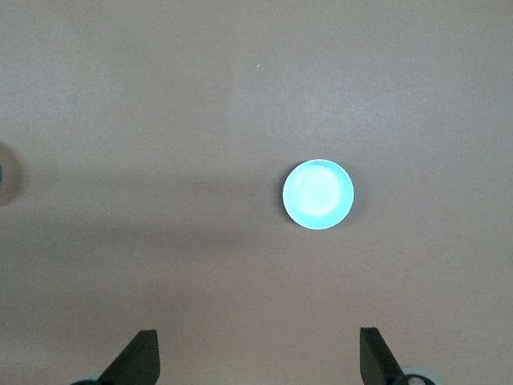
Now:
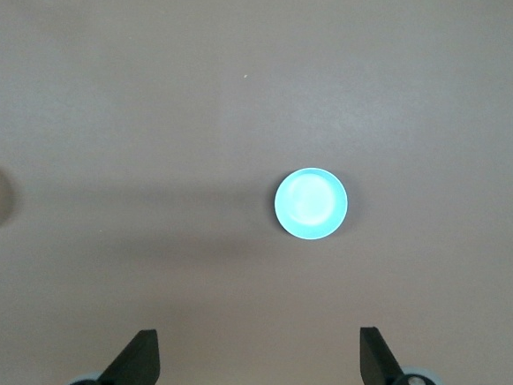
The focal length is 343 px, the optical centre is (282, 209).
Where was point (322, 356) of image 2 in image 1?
[321, 344]
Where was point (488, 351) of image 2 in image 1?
[481, 343]
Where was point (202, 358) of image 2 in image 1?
[204, 343]
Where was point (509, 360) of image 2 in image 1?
[500, 353]
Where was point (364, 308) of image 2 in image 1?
[364, 299]
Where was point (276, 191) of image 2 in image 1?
[285, 181]
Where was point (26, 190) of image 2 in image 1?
[33, 170]
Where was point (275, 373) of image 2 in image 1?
[274, 360]
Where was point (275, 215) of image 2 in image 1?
[282, 205]
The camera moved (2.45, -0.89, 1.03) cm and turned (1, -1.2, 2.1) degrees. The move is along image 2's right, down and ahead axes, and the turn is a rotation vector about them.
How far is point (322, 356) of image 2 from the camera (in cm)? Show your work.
Match in image 1: (321, 344)
Lens distortion: small
With the camera's turn undone = (321, 344) rotated by (-1, 1.2, -2.1) degrees = (334, 350)
Shift in x = 334 - 322 = 12 px
Pixels from centre = 334 - 282 = 52 px
Depth = (focal length * move right - pixels from centre * move ahead) / shift = (343 * 2.45 - 52 * 1.03) / 12 = (840.35 - 53.56) / 12 = 786.79 / 12 = 65.6 cm
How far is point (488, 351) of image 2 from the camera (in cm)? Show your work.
Match in image 1: (481, 343)
Lens distortion: small
With the camera's turn undone = (481, 343) rotated by (-1, 1.2, -2.1) degrees = (497, 344)
Shift in x = 497 - 488 = 9 px, too small to triangulate
Estimated depth: about 65.5 cm
